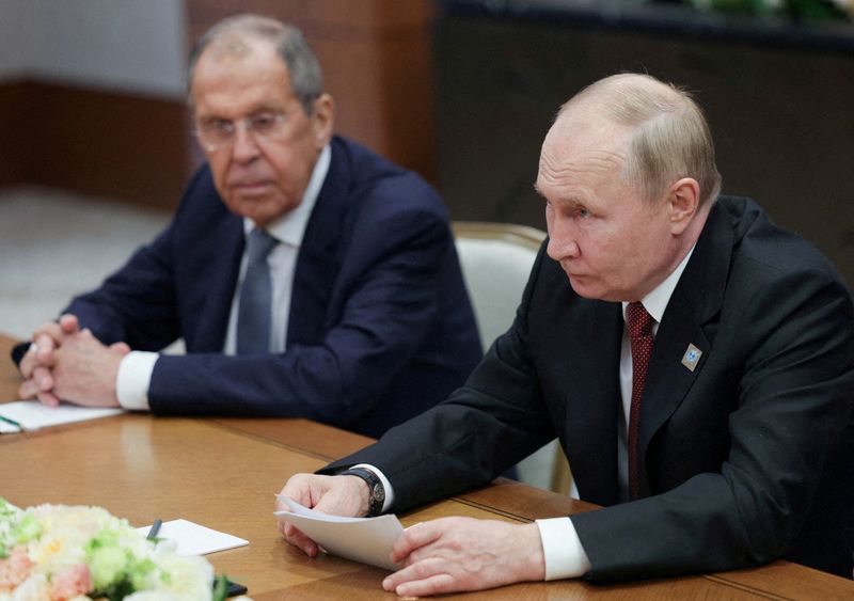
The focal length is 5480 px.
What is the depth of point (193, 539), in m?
5.710
